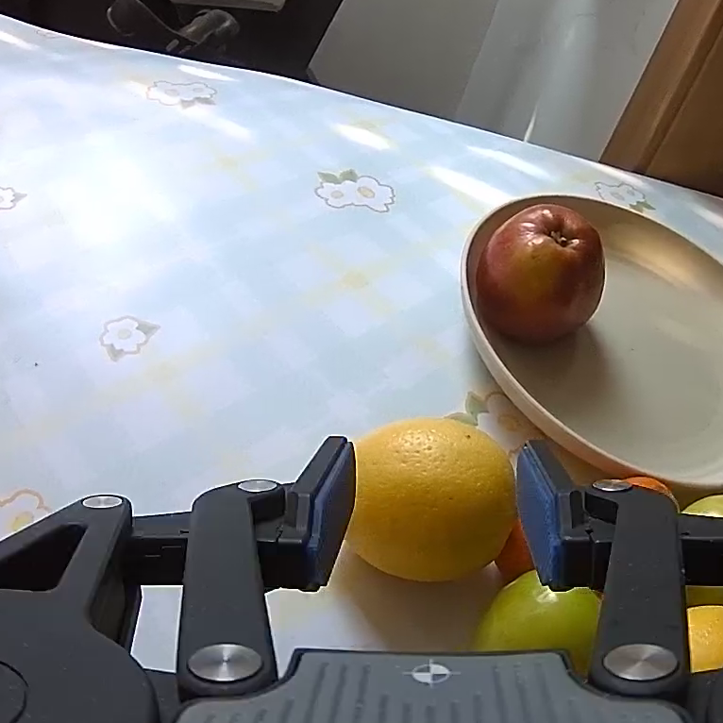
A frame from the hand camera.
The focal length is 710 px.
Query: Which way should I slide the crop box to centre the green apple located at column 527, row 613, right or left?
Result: right
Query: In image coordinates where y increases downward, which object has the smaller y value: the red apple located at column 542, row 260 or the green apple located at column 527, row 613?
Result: the red apple
